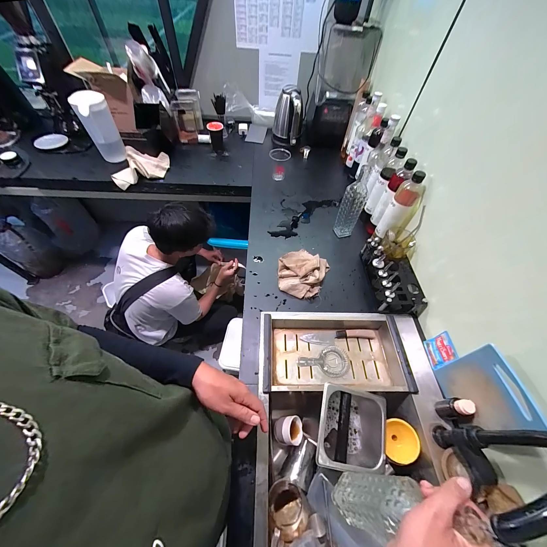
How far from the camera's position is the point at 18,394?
16.0 cm

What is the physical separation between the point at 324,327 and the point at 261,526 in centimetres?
44.5

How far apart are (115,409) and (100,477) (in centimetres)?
5.2

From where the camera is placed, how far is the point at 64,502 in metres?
0.145

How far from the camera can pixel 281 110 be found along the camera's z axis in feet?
3.887

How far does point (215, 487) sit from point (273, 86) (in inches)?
67.79

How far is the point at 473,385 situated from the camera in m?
0.469

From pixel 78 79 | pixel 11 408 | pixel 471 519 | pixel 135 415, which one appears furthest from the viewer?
pixel 78 79

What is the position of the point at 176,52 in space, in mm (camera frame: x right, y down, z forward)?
(-388, -886, 919)

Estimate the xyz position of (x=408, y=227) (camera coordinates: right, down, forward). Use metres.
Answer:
(0.432, -0.147, 0.734)

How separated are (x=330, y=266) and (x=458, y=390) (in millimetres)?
452

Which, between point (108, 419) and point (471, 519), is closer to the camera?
point (108, 419)

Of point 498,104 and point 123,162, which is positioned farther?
point 123,162

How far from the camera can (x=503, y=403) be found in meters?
0.405

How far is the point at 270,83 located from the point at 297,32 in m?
0.276

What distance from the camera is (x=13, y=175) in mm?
949

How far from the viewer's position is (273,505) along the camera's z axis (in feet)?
1.875

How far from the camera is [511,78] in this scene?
0.641m

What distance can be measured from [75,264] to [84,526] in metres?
2.128

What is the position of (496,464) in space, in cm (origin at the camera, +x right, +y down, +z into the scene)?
(42.9, 36.8, 44.1)

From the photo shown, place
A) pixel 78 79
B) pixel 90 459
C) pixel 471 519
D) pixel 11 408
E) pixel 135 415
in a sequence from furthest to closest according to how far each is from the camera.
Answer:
pixel 78 79
pixel 471 519
pixel 135 415
pixel 90 459
pixel 11 408

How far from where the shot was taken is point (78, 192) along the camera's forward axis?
1220 mm

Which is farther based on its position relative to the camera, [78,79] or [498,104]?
[78,79]
